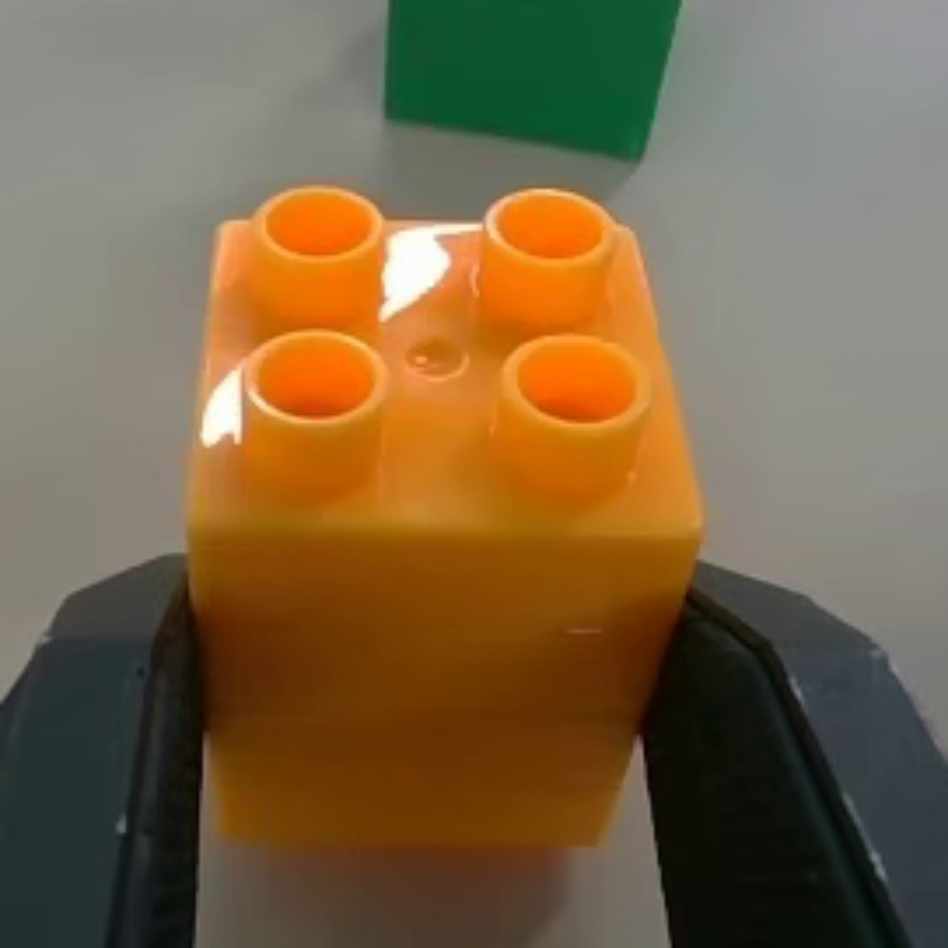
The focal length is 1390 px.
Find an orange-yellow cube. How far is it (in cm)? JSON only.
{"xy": [442, 474], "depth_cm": 8.6}
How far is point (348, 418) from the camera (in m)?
0.081
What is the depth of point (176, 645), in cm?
8.7
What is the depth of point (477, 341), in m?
0.095
